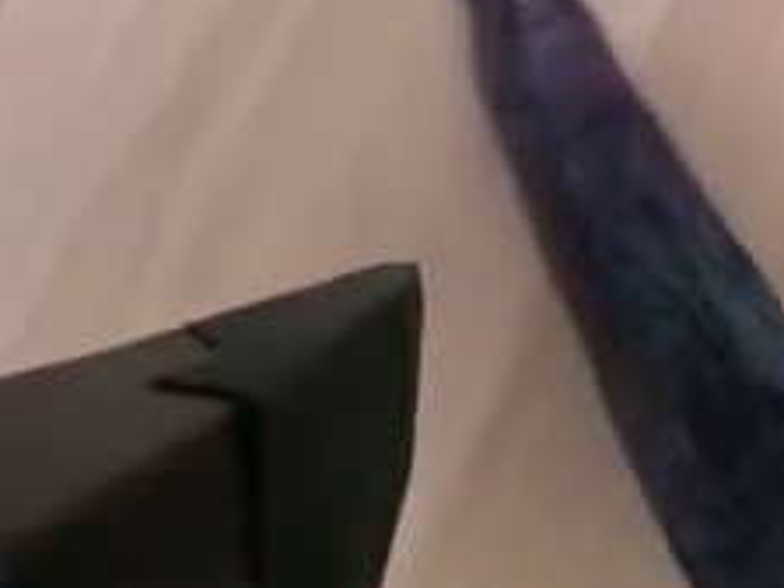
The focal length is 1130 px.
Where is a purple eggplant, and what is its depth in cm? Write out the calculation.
Position in the image: (677, 306)
Endpoints: (595, 372), (776, 297)
Apparent size = sqrt((776 - 595)^2 + (372 - 297)^2) = 196 px
Real size: about 2.8 cm
Depth = focal length * real size / apparent size = 1130 * 2.8 / 196 = 16.1 cm
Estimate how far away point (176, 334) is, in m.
0.076
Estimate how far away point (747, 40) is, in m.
0.172
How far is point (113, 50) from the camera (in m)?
0.174
